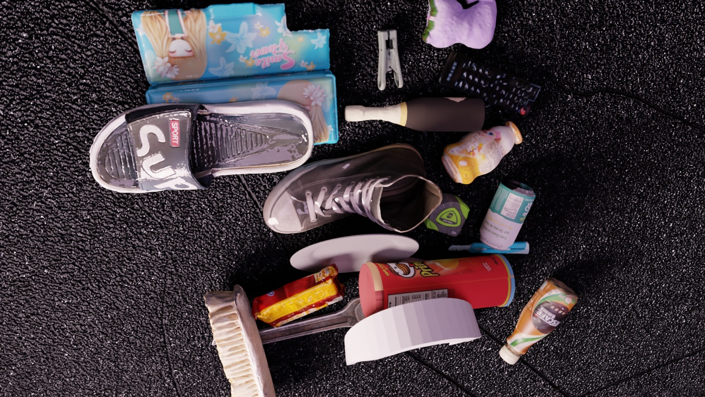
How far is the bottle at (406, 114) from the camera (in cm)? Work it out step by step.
Edge pixels: (344, 112), (485, 115)
Real size across the line of sight ≈ 18.8 cm
Apparent size = √((485 − 344)² + (115 − 112)²) = 141 px
Focal length ≈ 510 px
Distance = focal length × real size ÷ apparent size = 510 × 18.8 ÷ 141 = 68.0 cm
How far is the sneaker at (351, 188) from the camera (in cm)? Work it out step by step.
Edge pixels: (269, 193), (442, 192)
Real size across the line of sight ≈ 22.9 cm
Apparent size = √((442 − 269)² + (193 − 192)²) = 173 px
Distance = focal length × real size ÷ apparent size = 510 × 22.9 ÷ 173 = 67.5 cm
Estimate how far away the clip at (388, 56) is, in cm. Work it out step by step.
Edge pixels: (390, 29), (398, 87)
Real size across the line of sight ≈ 7.6 cm
Apparent size = √((398 − 390)² + (87 − 29)²) = 59 px
Distance = focal length × real size ÷ apparent size = 510 × 7.6 ÷ 59 = 65.7 cm
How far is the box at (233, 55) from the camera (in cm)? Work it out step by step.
Edge pixels: (147, 78), (335, 78)
Real size across the line of sight ≈ 22.9 cm
Apparent size = 335 − 147 = 188 px
Distance = focal length × real size ÷ apparent size = 510 × 22.9 ÷ 188 = 62.1 cm
